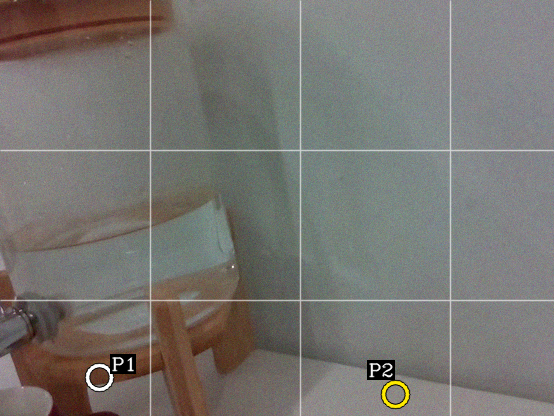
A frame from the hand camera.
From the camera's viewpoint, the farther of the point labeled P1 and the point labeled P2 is the point labeled P2.
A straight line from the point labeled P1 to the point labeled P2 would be 22 cm long.
